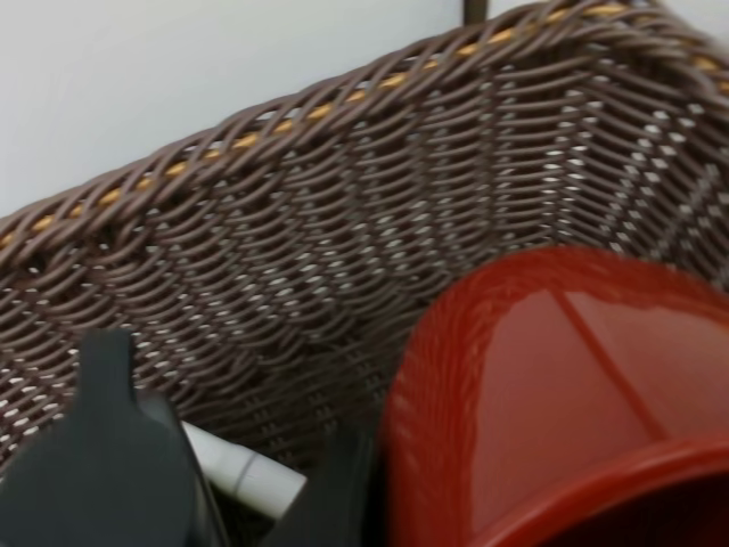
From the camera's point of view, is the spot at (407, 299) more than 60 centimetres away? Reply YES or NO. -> NO
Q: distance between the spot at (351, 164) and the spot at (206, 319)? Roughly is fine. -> 8 centimetres
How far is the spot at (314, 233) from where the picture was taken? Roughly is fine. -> 23 centimetres
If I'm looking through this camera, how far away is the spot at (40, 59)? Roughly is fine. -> 19 centimetres
